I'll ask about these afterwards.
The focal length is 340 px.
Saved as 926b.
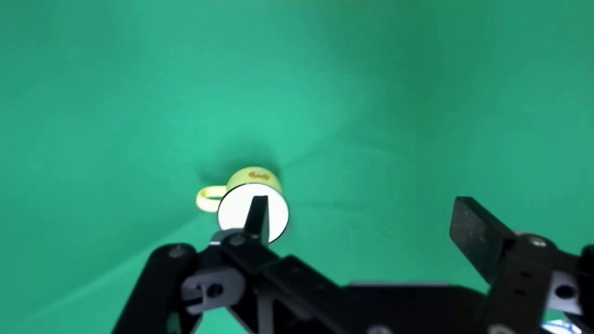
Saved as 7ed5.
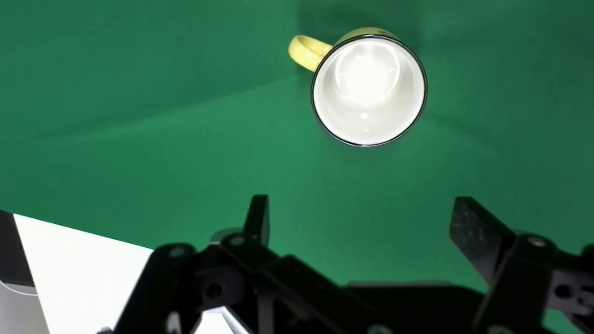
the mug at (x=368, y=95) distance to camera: 353 mm
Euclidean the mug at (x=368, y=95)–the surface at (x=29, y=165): 505 mm
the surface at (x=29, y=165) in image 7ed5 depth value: 509 mm
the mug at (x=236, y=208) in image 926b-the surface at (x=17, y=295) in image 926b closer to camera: the mug at (x=236, y=208) in image 926b
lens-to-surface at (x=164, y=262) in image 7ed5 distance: 101 mm
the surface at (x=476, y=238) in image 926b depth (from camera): 138 mm
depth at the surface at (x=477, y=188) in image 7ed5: 405 mm
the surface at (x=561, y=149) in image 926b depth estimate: 558 mm
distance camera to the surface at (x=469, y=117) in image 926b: 529 mm
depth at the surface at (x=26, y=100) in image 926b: 459 mm
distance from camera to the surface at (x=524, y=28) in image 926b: 497 mm
